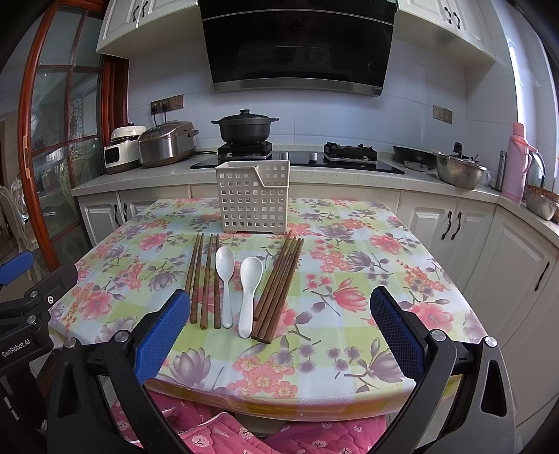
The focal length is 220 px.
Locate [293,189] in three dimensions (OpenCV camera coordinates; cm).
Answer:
(4.0, -13.1, 67.6)

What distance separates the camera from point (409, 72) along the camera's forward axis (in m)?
0.865

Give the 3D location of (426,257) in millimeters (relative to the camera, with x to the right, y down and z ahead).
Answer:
(304, 55, 376)

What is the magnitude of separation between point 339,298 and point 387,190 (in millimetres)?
512

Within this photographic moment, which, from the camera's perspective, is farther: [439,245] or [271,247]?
[439,245]

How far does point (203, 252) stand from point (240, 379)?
0.269m

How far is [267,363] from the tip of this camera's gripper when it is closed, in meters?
0.132

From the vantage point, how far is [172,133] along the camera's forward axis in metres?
0.835

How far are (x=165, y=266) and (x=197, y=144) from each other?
105.3 centimetres

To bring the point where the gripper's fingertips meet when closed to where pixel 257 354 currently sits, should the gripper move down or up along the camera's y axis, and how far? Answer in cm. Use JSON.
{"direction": "down", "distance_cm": 10.3}

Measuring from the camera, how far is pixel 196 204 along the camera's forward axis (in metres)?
0.654

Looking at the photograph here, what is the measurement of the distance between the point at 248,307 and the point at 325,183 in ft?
1.652

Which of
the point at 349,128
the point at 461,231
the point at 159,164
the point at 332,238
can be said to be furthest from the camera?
the point at 349,128

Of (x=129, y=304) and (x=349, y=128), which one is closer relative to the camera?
(x=129, y=304)

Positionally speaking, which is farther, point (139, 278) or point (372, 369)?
point (139, 278)

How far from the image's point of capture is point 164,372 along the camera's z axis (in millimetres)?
176

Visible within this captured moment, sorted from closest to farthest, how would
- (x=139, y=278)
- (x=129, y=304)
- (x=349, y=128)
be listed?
(x=129, y=304) → (x=139, y=278) → (x=349, y=128)

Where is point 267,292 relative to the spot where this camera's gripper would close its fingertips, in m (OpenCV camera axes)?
(-0.021, 0.052, 0.169)

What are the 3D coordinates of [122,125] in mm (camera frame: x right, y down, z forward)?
(-1098, -734, 1063)

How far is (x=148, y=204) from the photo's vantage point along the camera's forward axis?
2.437 ft

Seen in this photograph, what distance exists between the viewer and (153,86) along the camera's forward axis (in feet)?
3.249

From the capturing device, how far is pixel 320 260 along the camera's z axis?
0.380 metres

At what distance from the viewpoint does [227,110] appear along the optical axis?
108.1cm

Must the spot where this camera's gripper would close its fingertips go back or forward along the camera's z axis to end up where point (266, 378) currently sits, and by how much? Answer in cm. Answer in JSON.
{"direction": "forward", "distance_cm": 5.6}

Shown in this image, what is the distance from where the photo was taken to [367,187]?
652mm

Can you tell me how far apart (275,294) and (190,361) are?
0.492 feet

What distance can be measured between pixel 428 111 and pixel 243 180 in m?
1.314
